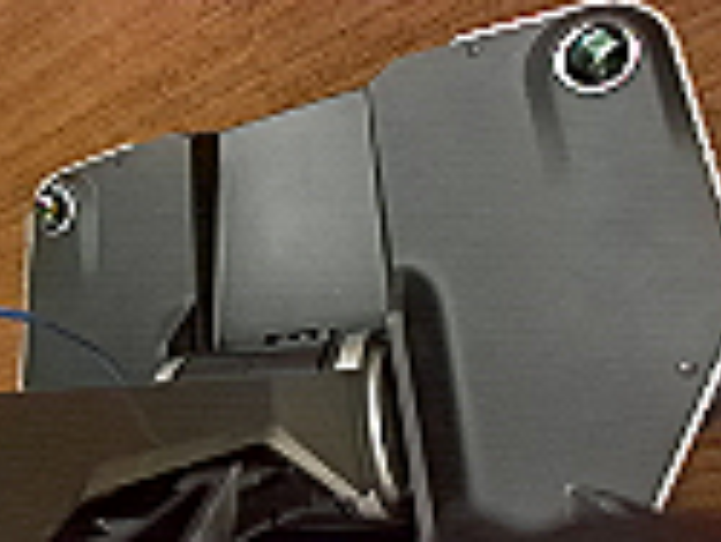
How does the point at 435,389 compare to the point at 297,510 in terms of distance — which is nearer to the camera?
the point at 297,510

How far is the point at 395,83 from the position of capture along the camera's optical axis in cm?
45.6

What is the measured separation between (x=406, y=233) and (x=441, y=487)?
0.626 feet

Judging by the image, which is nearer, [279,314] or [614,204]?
[614,204]

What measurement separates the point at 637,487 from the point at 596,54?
0.994ft

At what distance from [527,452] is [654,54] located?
30.1 centimetres

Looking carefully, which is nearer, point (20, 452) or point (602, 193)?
point (20, 452)

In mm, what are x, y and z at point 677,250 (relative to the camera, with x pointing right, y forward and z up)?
(216, 373, 14)

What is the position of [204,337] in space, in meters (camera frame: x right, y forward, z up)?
(-0.146, 0.480, -0.062)

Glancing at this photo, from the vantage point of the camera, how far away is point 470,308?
39.9 cm

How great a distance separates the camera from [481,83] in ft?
1.415

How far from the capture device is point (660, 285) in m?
0.373

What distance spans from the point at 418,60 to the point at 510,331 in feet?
0.794

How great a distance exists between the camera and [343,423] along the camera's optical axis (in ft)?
0.996

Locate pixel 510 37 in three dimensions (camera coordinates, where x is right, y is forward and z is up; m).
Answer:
(0.120, 0.430, 0.189)

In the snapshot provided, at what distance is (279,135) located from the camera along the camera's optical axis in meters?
0.537

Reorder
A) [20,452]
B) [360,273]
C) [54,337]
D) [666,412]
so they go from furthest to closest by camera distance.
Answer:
[54,337], [360,273], [666,412], [20,452]

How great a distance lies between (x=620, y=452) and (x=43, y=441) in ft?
1.141

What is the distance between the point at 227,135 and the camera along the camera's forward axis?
0.554 metres

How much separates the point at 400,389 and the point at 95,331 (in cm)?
33.9

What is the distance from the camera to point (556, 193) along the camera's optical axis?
0.402m

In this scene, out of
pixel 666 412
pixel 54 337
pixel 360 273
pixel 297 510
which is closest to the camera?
pixel 297 510

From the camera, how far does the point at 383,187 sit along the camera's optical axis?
0.441 m
